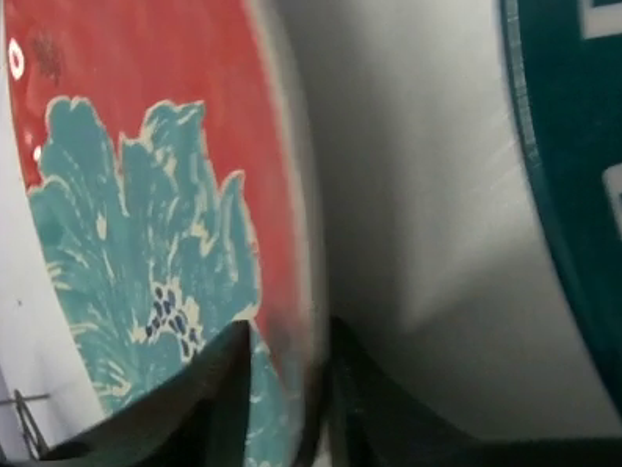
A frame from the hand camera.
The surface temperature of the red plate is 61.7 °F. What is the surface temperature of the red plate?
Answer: 61.7 °F
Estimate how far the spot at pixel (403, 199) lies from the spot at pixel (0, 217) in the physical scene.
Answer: Roughly 509 millimetres
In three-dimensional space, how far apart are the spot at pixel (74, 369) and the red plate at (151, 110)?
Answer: Roughly 279 millimetres
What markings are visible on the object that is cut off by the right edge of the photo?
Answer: It bears pale, angular markings.
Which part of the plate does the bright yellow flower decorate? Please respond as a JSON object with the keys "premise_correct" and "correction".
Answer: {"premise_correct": false, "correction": "The flower on the plate is teal, not bright yellow."}
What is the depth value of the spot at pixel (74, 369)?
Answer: Roughly 410 millimetres
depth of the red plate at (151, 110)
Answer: Roughly 187 millimetres
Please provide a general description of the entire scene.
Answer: A red plate with a large teal flower design and a pale rim is seen close up on the left, against a light background. A dark teal object with pale markings is partly visible at the right edge. Blurred black shapes, apparently the gripper's fingers, extend along the bottom, and a thin dark wire structure appears at the lower left.
